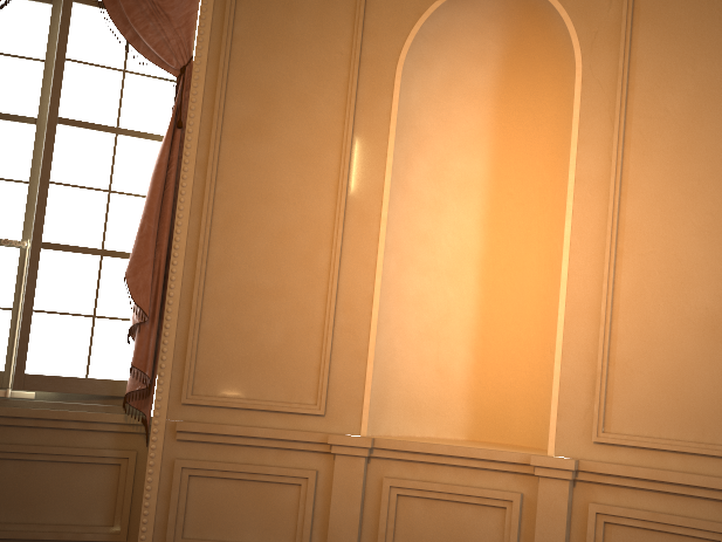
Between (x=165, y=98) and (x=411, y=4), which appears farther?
(x=165, y=98)

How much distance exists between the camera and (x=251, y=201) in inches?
207

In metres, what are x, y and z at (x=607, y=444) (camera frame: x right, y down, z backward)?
(1.08, 0.76, -4.45)

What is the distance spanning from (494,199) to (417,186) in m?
0.42

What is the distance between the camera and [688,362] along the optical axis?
4.25 meters

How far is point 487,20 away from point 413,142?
74 cm

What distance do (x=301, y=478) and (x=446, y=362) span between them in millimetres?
927

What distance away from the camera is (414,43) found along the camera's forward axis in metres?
5.21

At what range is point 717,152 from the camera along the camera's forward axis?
4281 millimetres

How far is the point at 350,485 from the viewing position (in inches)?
195

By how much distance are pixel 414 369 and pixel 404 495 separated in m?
0.67

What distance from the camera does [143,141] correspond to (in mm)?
5500

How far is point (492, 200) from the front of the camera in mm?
5386

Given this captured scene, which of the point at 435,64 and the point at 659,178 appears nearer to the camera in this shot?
the point at 659,178

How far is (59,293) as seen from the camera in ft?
17.4

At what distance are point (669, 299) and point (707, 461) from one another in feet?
2.32

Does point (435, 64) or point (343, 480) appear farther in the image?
point (435, 64)

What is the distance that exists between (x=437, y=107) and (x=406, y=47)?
38 centimetres

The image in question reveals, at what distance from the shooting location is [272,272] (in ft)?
17.1

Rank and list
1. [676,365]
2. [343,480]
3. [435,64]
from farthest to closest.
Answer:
1. [435,64]
2. [343,480]
3. [676,365]

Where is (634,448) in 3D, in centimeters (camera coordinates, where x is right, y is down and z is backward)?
(118, 77, -437)

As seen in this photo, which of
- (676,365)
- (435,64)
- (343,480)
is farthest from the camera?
(435,64)

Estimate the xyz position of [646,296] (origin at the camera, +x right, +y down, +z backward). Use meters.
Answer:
(1.24, 0.11, -4.43)
